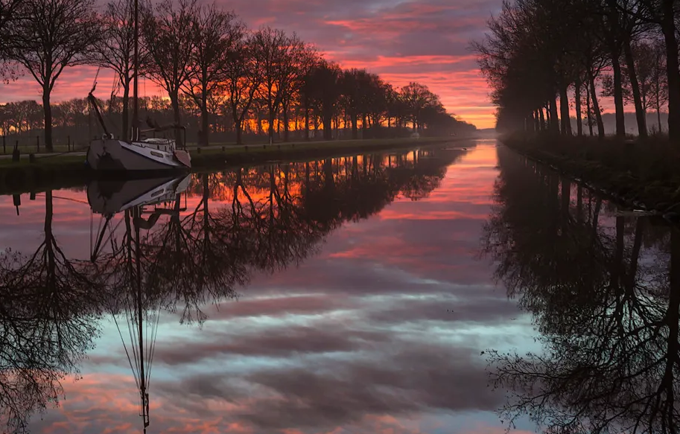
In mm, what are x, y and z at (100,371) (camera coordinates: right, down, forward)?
(-2196, 1416, 6909)

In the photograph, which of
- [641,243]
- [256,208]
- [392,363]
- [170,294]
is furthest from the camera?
[256,208]

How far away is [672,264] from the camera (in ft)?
37.8

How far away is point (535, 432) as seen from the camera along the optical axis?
17.7 feet

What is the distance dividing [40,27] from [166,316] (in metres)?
40.4

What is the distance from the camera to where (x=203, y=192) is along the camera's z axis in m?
28.7

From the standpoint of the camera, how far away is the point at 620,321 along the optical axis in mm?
8343

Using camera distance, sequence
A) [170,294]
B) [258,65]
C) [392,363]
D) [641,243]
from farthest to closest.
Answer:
1. [258,65]
2. [641,243]
3. [170,294]
4. [392,363]

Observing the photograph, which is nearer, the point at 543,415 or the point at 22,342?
the point at 543,415

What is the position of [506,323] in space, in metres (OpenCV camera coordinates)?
(1.91, 1.23, 8.58)

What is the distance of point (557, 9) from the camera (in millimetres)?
35101

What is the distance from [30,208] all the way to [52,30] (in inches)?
1069

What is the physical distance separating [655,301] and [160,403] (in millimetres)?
6340

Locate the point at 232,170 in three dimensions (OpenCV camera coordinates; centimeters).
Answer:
(-680, -298, 4734)

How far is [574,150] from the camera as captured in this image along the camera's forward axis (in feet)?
128

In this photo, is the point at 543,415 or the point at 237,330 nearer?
the point at 543,415

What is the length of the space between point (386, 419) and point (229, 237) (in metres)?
10.9

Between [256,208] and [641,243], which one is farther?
[256,208]

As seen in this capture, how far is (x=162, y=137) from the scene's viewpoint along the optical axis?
145 ft

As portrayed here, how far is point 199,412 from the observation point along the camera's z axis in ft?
19.1

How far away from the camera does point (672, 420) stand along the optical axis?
18.1 feet

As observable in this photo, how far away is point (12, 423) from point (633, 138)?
34066mm

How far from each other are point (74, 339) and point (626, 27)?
99.0 feet
